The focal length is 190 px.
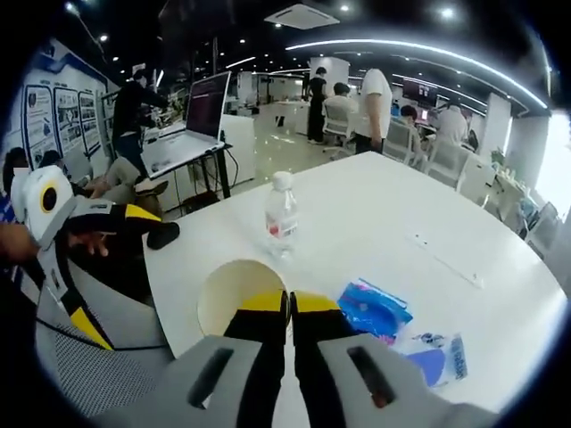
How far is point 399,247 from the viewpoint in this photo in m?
0.406

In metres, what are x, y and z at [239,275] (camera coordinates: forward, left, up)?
(0.140, 0.039, -0.051)

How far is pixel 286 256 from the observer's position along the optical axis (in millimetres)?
388

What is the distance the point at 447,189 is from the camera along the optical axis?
2.245 ft

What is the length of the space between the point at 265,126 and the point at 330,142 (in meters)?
2.354

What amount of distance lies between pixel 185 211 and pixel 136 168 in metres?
0.654

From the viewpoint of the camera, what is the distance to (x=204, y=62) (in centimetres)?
381.4

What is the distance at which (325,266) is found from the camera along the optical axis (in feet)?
1.207

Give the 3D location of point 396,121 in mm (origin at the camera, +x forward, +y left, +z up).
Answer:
(1837, -1314, 1078)

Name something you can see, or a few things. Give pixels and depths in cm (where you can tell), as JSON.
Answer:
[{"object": "thin white strip", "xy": [446, 259], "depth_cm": 35.7}, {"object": "blue packet", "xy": [375, 308], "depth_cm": 25.8}, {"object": "cream paper cup", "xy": [240, 299]}, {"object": "small water bottle", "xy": [281, 214]}, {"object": "laptop", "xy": [201, 116], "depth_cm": 59.1}]

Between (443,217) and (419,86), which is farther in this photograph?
(419,86)

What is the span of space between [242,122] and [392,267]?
75.71 inches

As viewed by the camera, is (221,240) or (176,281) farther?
(221,240)

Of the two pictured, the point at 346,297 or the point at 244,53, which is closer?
the point at 346,297

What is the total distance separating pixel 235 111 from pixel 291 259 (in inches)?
236.84

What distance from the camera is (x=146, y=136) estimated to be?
4.938 ft

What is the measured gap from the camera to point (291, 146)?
3.450m

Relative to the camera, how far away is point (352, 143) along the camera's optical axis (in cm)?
294.2
